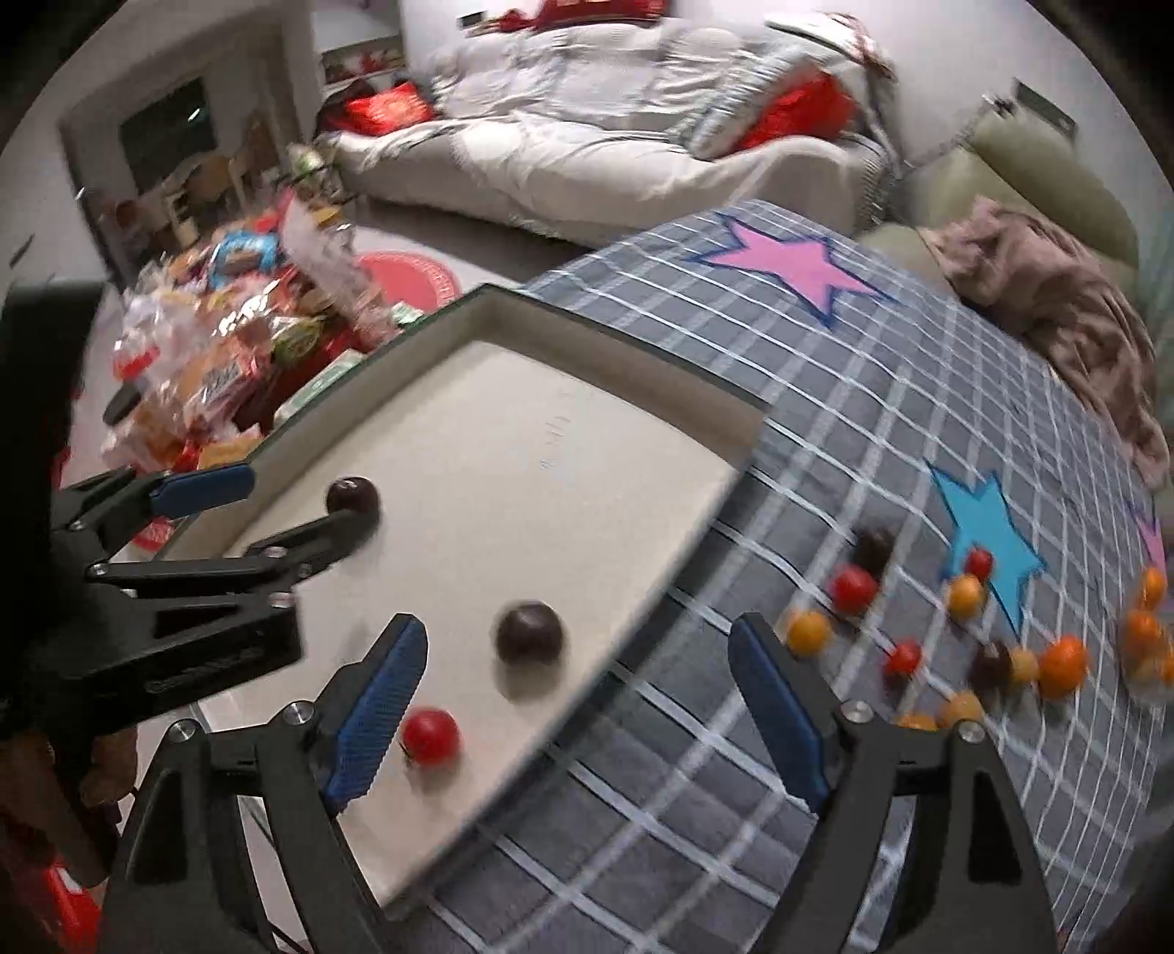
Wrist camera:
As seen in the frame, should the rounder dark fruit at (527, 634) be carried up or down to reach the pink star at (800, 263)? up
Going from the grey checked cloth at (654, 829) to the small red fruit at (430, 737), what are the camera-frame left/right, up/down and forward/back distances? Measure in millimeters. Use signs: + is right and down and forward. [-82, -41, +2]
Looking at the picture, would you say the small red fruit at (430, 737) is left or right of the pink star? left
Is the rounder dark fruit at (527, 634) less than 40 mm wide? Yes
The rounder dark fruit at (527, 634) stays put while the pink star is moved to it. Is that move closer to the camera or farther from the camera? closer
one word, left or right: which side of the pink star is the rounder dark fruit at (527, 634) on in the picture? left
